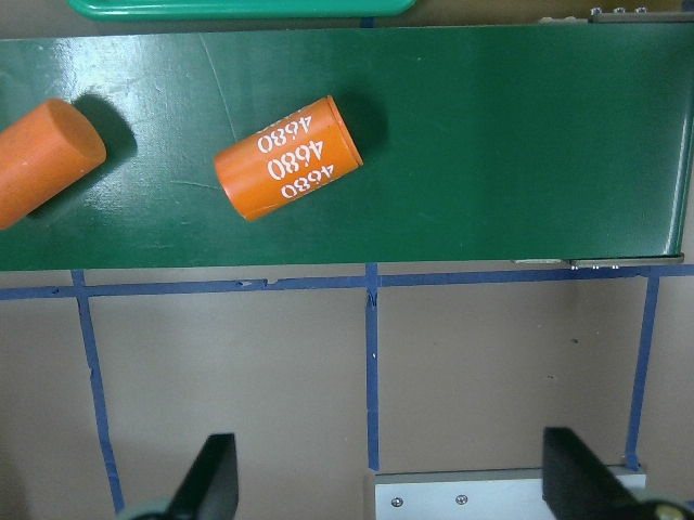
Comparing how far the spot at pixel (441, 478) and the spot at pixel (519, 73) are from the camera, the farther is the spot at pixel (441, 478).
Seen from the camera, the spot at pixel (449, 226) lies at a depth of 0.344m.
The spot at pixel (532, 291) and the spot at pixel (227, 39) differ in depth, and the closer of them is the spot at pixel (227, 39).
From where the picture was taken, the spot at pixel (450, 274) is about 0.418m away.
